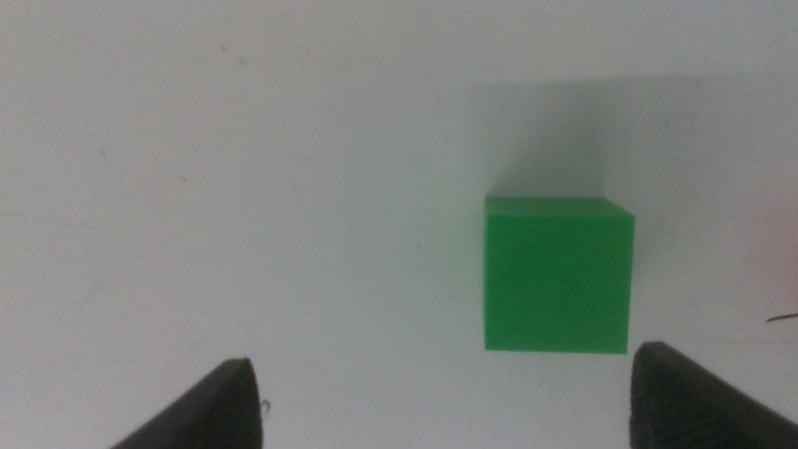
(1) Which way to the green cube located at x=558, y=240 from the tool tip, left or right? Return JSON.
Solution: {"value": "right"}
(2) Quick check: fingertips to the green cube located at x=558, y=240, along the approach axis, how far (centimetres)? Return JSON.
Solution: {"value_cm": 8.9}
